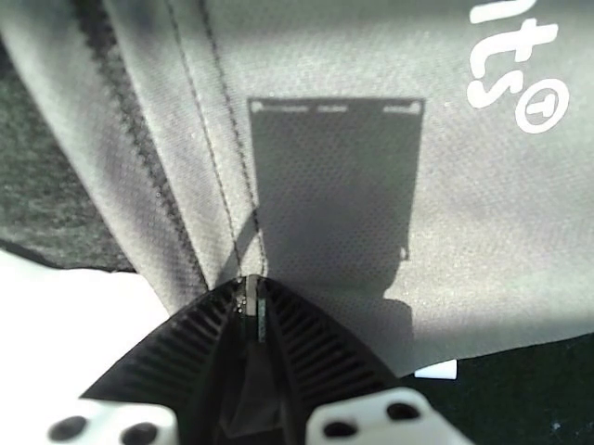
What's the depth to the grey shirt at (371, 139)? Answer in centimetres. roughly 10.9 cm
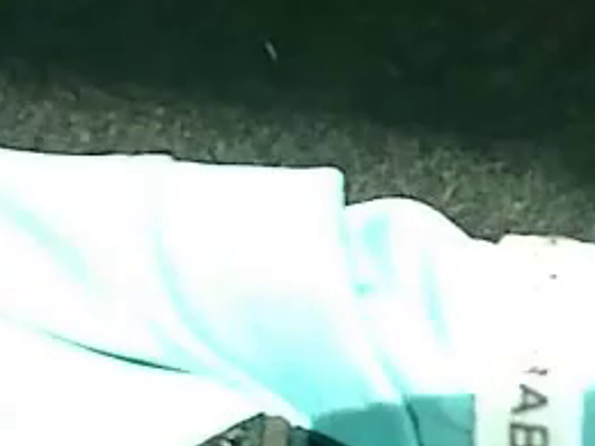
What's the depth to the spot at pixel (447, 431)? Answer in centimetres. roughly 11.9 cm
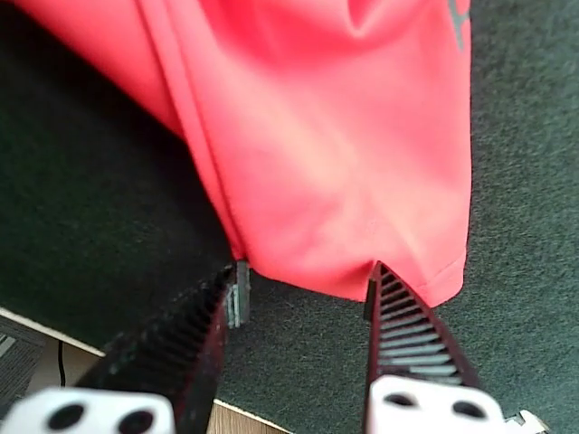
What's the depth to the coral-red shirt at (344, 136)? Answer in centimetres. roughly 11.9 cm
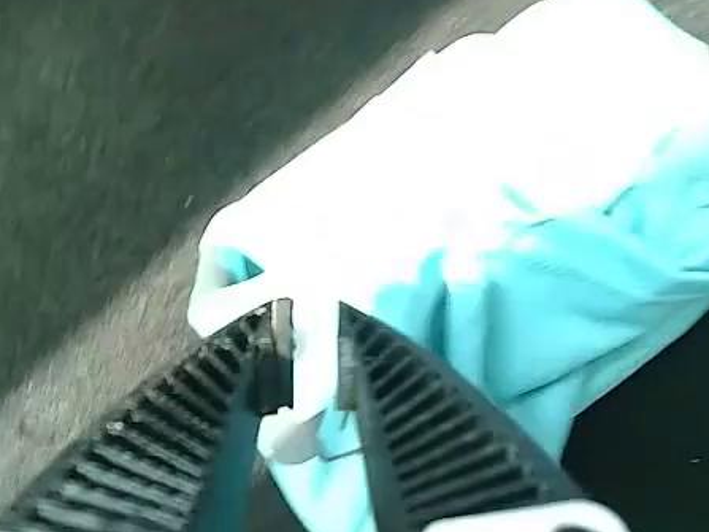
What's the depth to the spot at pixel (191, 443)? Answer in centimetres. roughly 9.5 cm
